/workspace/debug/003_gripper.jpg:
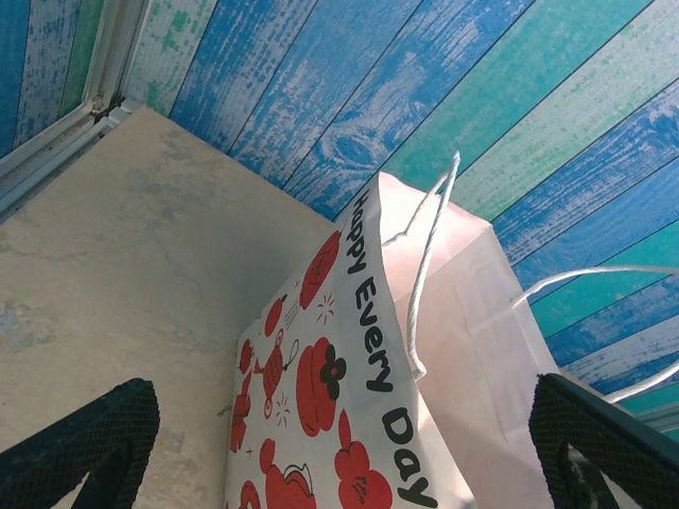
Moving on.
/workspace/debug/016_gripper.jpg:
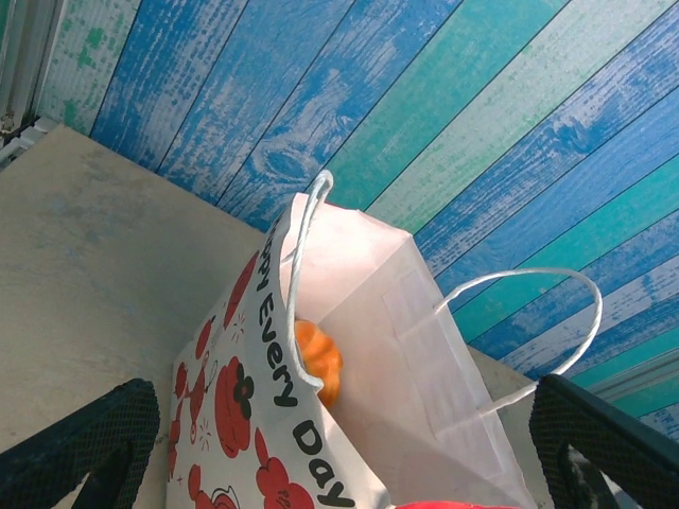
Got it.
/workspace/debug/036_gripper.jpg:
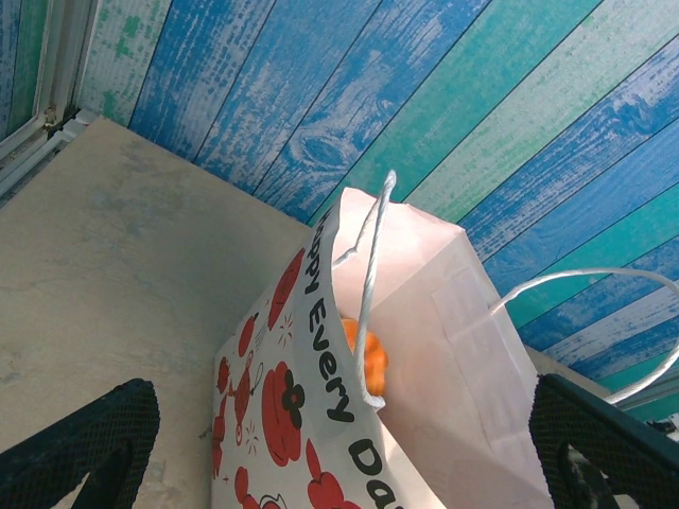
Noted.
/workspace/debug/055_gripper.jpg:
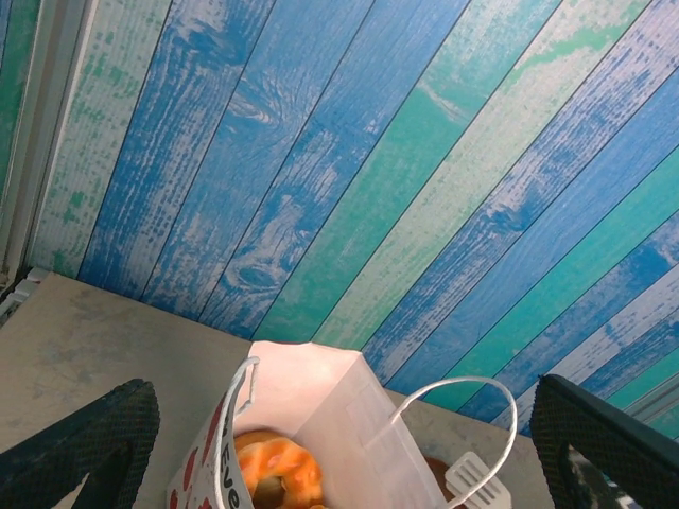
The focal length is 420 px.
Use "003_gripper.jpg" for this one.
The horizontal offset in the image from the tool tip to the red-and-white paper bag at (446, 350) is 83 millimeters to the right.
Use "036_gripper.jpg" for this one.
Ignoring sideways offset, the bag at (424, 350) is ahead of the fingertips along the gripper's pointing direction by 194 millimeters.
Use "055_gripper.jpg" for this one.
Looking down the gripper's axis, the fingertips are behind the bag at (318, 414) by 239 millimeters.
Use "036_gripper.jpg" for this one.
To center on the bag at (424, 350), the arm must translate right.
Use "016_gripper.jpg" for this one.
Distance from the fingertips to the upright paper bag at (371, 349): 267 millimeters.
